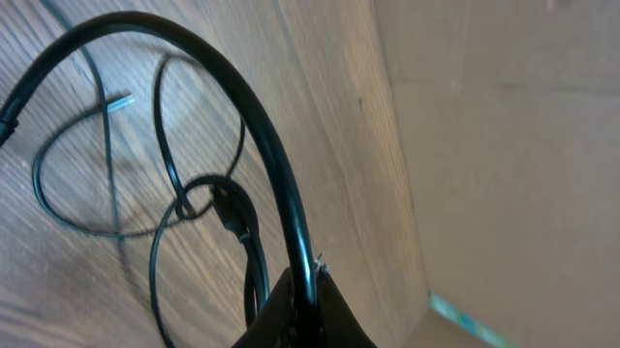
Estimate the depth separation of the spot at [485, 108] relative to the spot at [130, 281].
A: 16 cm B: 11 cm C: 8 cm D: 24 cm
Answer: B
Let me know whether the spot at [570, 137] is farther from the camera than 70 cm.
A: Yes B: No
Answer: B
What depth would a depth sensor at the camera report for the spot at [558, 303]?
A: 29 cm B: 58 cm
Answer: B
Would you say the spot at [373, 284] is behind the spot at [586, 201], depth-wise, from the camera's view?
A: Yes B: No
Answer: A
Compute the depth of the spot at [204, 236] in camera coordinates.
A: 38 cm B: 12 cm C: 67 cm D: 22 cm
Answer: A
what's the real distance the spot at [570, 137] to the spot at [586, 201]
A: 10 cm B: 19 cm C: 6 cm
Answer: A
